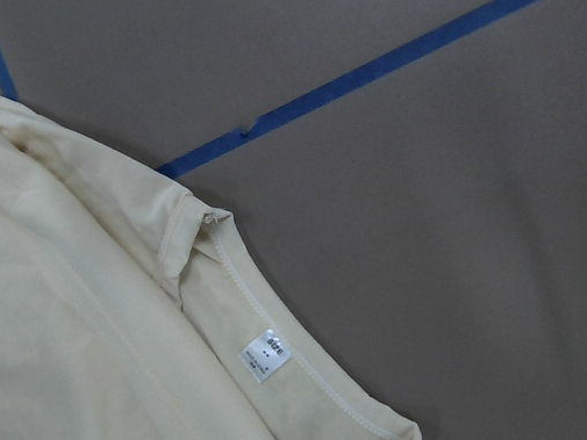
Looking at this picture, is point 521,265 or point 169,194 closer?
point 521,265

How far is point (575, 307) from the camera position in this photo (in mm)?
260

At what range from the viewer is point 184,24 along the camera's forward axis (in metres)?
0.308

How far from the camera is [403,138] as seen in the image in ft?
0.914

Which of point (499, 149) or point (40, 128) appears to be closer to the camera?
point (499, 149)

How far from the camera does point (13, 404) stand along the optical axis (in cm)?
33.7

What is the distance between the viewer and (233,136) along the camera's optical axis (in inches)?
11.90

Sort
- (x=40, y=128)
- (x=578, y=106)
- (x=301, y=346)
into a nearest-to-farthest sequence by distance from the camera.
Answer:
1. (x=578, y=106)
2. (x=301, y=346)
3. (x=40, y=128)

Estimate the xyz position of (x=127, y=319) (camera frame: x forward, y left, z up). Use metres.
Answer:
(0.314, 0.096, -0.058)

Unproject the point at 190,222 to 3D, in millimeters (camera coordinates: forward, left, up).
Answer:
(300, 57, -1)

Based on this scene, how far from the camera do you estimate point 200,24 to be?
30.6 cm

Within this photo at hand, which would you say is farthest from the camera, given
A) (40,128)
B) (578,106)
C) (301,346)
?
(40,128)

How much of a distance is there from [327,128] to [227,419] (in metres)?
0.172

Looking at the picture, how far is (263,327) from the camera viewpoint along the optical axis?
301mm

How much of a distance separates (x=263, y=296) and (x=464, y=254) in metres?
0.111

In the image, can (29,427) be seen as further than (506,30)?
Yes

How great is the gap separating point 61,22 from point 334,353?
0.831 feet

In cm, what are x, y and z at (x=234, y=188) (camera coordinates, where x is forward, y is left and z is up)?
(30.2, 3.3, 1.8)

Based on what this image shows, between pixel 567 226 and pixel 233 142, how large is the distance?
0.180 metres

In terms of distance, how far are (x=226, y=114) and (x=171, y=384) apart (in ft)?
0.518

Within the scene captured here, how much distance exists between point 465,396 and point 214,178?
17.9 centimetres

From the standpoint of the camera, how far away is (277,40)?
29.5 centimetres

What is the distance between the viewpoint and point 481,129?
0.881 ft
